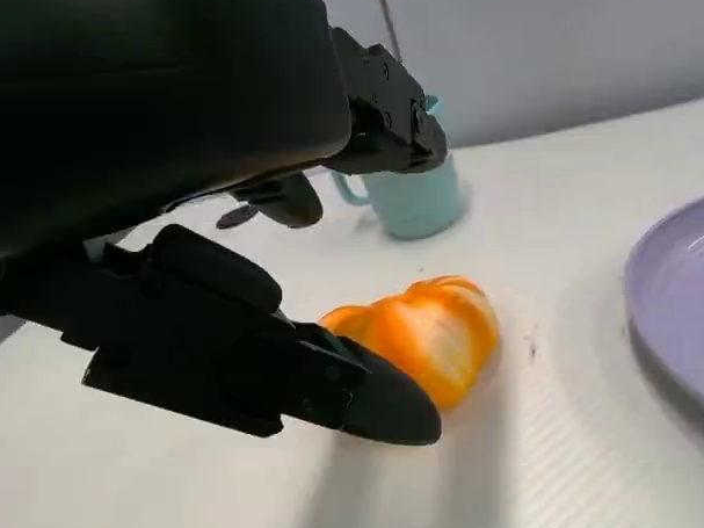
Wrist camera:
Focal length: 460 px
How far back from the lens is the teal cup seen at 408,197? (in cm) 35 centimetres
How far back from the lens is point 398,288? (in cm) 33 centimetres
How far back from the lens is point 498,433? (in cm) 21 centimetres
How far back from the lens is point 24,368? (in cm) 42 centimetres
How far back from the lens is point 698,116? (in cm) 38 centimetres
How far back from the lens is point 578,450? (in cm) 19 centimetres
